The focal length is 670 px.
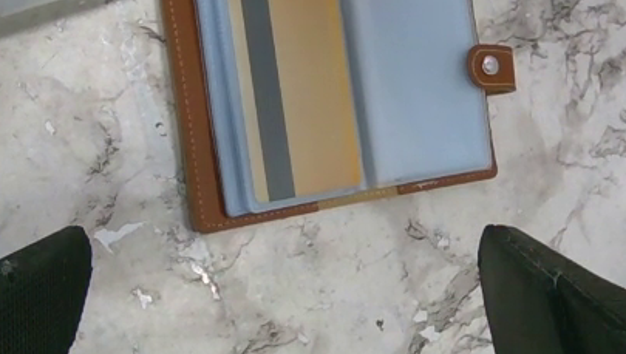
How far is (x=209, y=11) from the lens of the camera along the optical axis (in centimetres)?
25.7

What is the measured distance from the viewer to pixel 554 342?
10.6 centimetres

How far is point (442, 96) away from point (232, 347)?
145 millimetres

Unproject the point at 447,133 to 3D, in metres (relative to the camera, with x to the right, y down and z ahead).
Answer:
(0.063, -0.020, 0.311)

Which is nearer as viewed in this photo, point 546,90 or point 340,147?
point 340,147

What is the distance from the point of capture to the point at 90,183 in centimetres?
24.1

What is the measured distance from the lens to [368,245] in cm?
31.0

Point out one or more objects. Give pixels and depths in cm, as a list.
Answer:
- brown card holder [336,95]: 28.6 cm

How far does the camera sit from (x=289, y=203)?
0.891 ft

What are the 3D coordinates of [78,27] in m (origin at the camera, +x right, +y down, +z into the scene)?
(-0.085, -0.054, 0.240)

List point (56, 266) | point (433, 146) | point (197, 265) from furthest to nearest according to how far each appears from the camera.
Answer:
point (433, 146), point (197, 265), point (56, 266)

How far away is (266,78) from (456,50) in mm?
99

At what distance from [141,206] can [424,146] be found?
131mm

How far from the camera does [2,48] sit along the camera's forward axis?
226 mm

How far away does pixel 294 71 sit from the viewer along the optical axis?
275 millimetres

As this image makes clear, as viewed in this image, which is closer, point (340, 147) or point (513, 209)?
point (340, 147)

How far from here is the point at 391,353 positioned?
31.6 centimetres

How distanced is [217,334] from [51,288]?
0.147 meters
